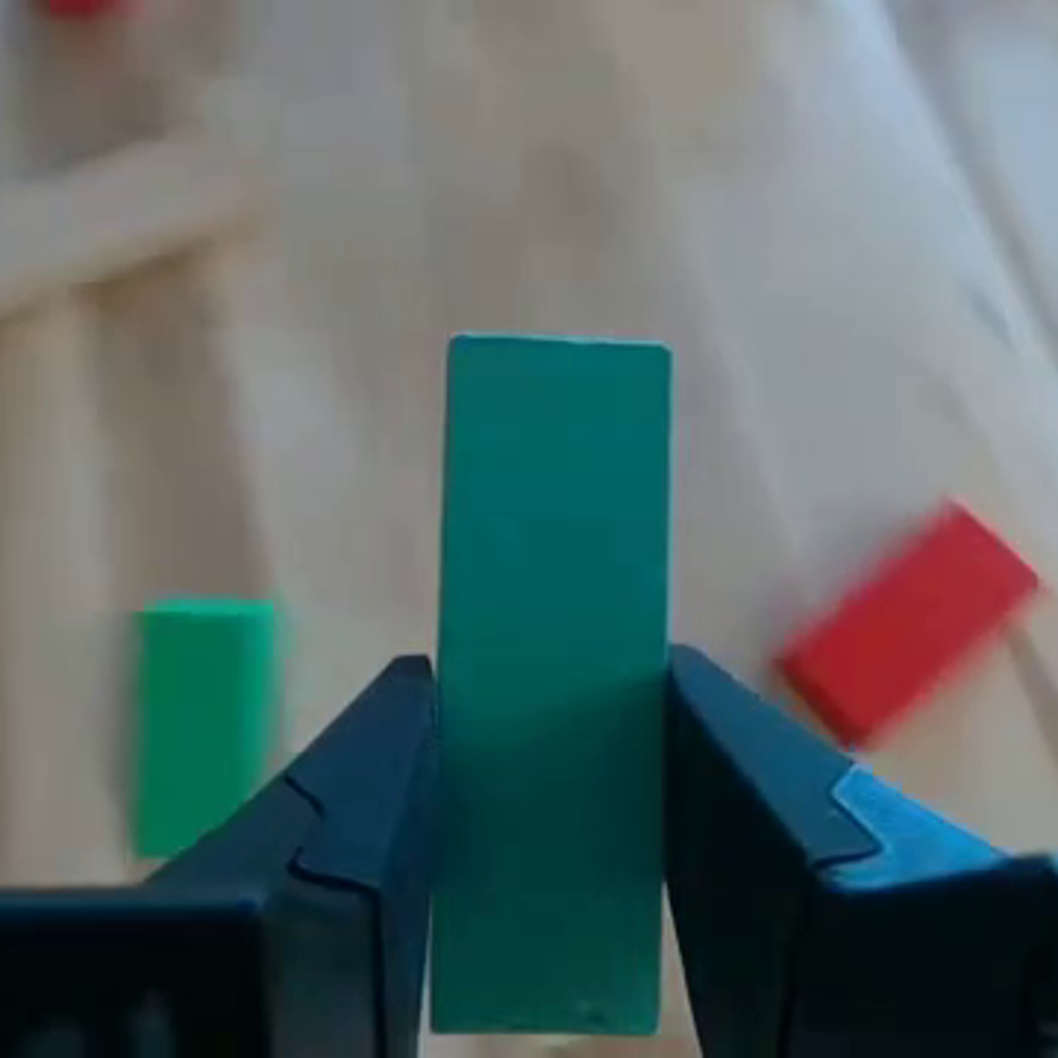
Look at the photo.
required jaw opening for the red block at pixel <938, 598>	27 mm.
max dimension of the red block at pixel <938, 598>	64 mm.
